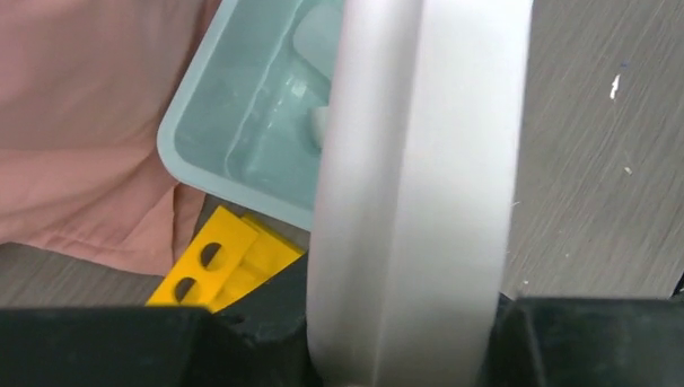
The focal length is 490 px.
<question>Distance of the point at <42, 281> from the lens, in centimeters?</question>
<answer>In this image, the depth of the point at <42, 281> is roughly 47.7cm.</answer>
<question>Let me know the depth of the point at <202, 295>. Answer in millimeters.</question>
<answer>Measured from the camera, the point at <202, 295> is 380mm away.</answer>
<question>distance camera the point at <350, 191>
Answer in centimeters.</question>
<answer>The depth of the point at <350, 191> is 6.7cm.</answer>
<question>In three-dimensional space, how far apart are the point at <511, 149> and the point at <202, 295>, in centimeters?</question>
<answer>The point at <511, 149> and the point at <202, 295> sit about 35.4cm from each other.</answer>
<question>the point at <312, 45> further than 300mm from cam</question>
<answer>Yes.</answer>
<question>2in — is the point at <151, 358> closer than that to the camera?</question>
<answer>Yes.</answer>
